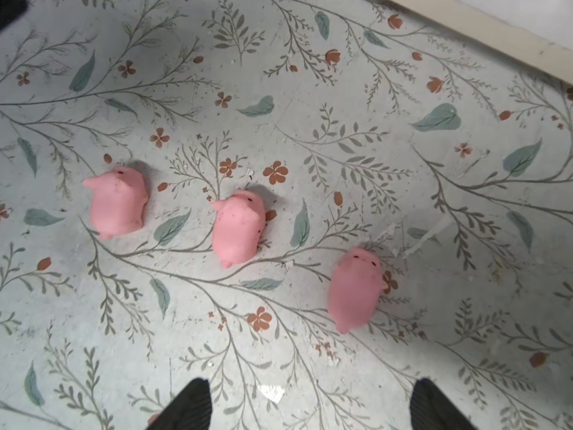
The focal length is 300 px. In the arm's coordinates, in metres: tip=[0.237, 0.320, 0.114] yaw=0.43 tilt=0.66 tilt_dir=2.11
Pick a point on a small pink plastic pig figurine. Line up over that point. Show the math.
Small pink plastic pig figurine: pixel (120, 197)
Going straight down, the gripper lands at: (321, 339)
Error right in the image ~ -0.128 m
Error up in the image ~ 0.085 m
Image right, in the arm's axes = (cos(yaw), sin(yaw)) = (cos(0.43), sin(0.43)) = (0.909, 0.417)
Image up, in the arm's axes = (-sin(yaw), cos(yaw)) = (-0.417, 0.909)
Move = error right * image right + error up * image up = -0.128 * (0.909, 0.417) + 0.085 * (-0.417, 0.909) = (-0.152, 0.024) m
Goal = tip + move = (0.237, 0.320) + (-0.152, 0.024) = (0.085, 0.344) m
Distance to move = sqrt((-0.152)**2 + 0.024**2) = 0.154 m
Lined up to begin with (within 0.02 m)? 0.154 >= 0.02, so no
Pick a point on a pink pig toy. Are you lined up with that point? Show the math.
Pink pig toy: pixel (357, 283)
Going straight down, the gripper lands at: (321, 339)
Error right in the image ~ 0.022 m
Error up in the image ~ 0.034 m
Image right, in the arm's axes = (cos(yaw), sin(yaw)) = (cos(0.43), sin(0.43)) = (0.909, 0.417)
Image up, in the arm's axes = (-sin(yaw), cos(yaw)) = (-0.417, 0.909)
Move = error right * image right + error up * image up = 0.022 * (0.909, 0.417) + 0.034 * (-0.417, 0.909) = (0.006, 0.040) m
Goal = tip + move = (0.237, 0.320) + (0.006, 0.040) = (0.243, 0.360) m
Distance to move = sqrt(0.006**2 + 0.040**2) = 0.040 m
Lined up (within 0.02 m)? 0.040 >= 0.02, so no
